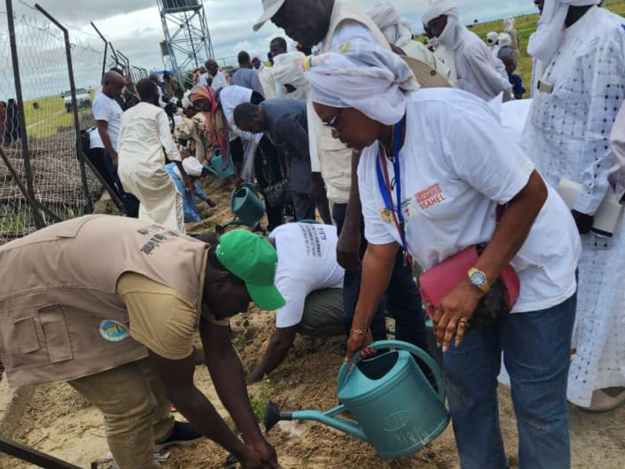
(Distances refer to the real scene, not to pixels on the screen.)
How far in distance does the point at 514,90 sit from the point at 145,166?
19.6ft

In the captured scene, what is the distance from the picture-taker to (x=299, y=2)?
8.60ft

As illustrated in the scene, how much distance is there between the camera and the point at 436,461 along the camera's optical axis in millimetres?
2360

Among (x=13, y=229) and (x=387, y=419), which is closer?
(x=387, y=419)

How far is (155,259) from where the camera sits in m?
1.89

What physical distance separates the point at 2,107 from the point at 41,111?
0.57 meters

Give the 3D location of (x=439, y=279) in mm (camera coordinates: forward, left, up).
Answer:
(1531, -363, -129)

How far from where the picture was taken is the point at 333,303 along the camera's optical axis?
122 inches

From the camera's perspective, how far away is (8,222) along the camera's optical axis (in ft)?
18.9

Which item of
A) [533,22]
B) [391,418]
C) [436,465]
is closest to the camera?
[391,418]

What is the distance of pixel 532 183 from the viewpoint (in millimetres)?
1418

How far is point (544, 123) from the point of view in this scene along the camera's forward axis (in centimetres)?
226

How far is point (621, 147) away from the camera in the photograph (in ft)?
5.23

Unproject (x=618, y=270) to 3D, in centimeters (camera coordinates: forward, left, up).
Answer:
(216, -126, -15)

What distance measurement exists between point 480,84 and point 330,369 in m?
2.57

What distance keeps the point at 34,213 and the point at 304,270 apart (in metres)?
2.95

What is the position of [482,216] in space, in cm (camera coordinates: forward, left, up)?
(153, -49, 5)

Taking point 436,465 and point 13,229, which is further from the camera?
point 13,229

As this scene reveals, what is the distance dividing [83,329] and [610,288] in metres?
2.11

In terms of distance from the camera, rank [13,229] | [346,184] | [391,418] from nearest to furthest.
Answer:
[391,418] → [346,184] → [13,229]

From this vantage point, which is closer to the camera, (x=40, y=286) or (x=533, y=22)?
(x=40, y=286)

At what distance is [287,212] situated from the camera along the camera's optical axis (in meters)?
6.12

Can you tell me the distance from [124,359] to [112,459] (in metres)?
0.88
